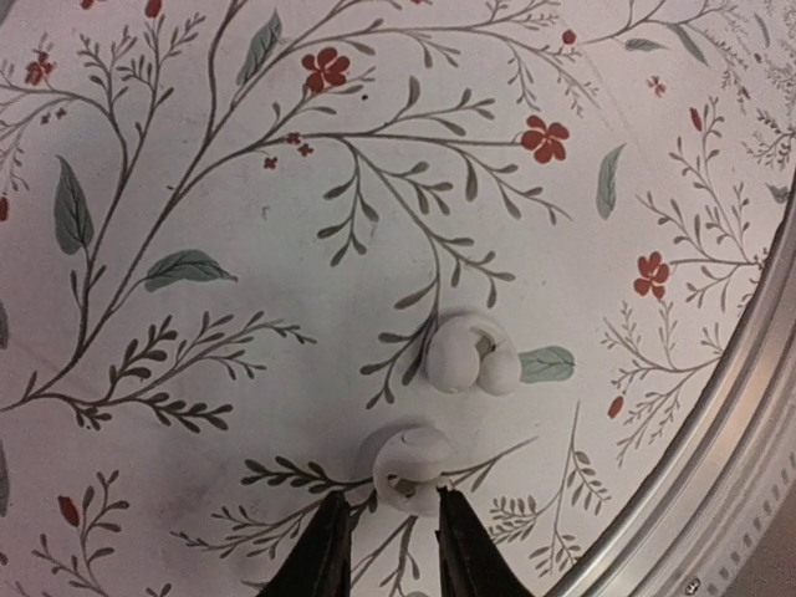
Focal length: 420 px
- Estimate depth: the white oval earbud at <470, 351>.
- Approximately 109 millimetres.
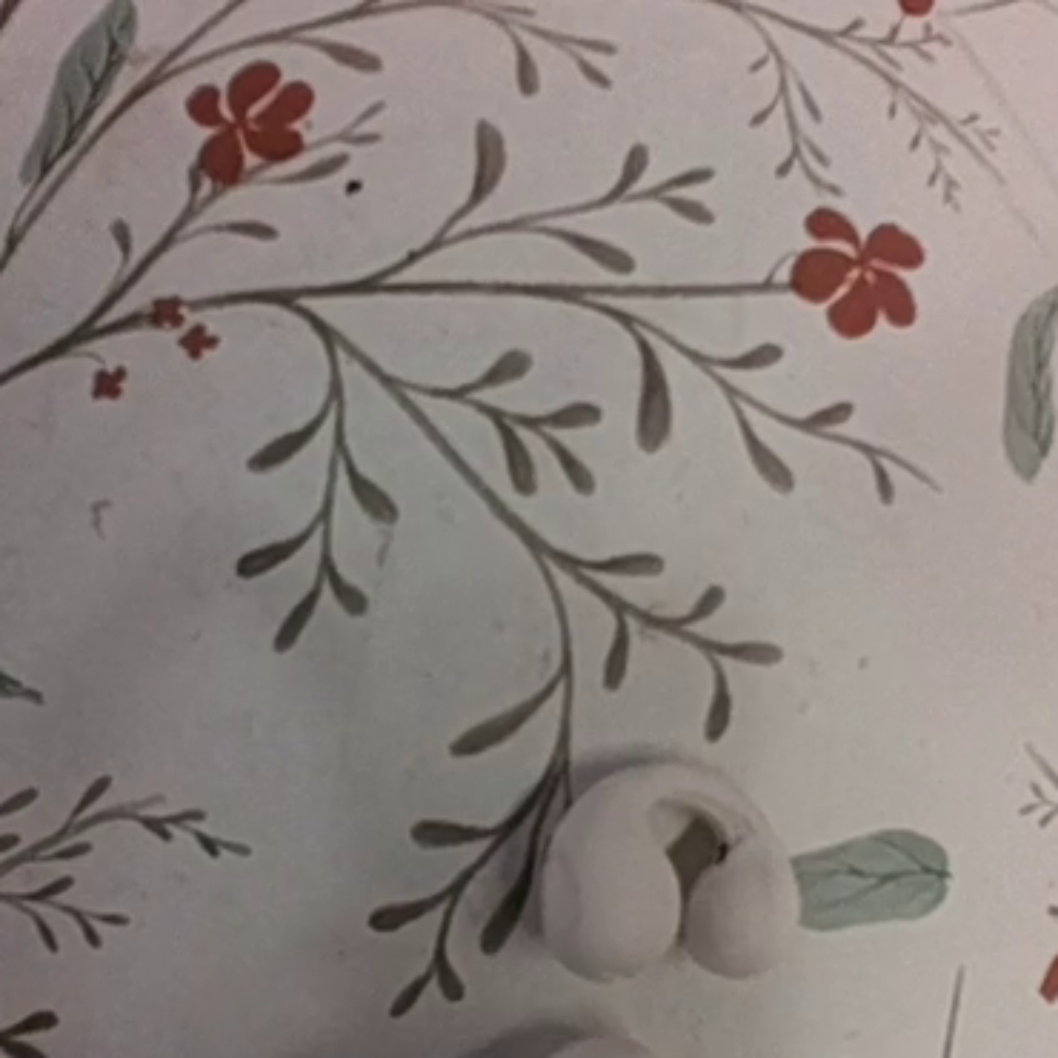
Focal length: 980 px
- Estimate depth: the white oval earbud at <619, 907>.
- Approximately 91 millimetres.
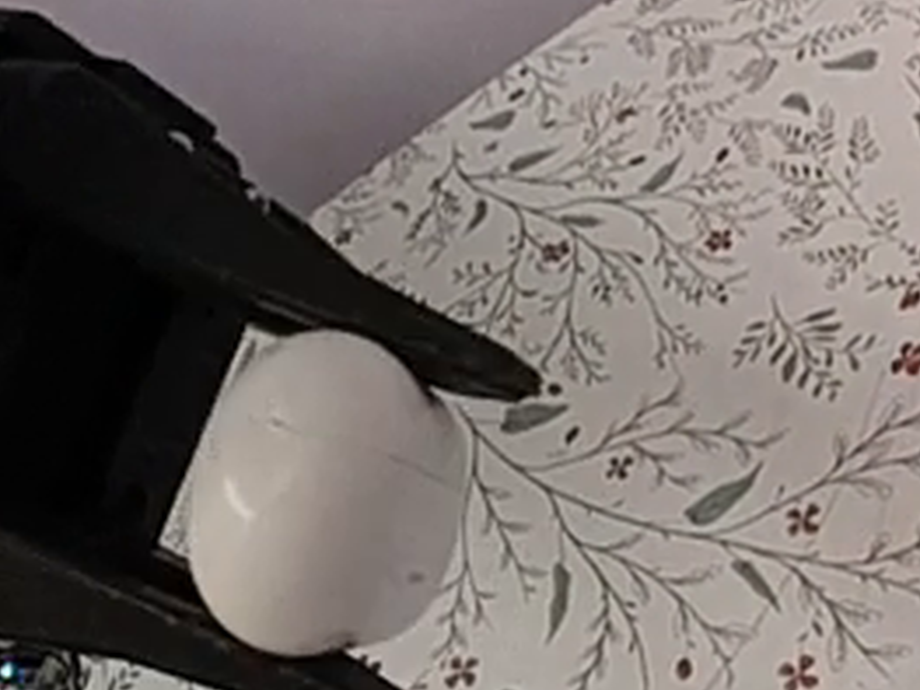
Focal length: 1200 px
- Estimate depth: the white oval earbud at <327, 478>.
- Approximately 132 millimetres.
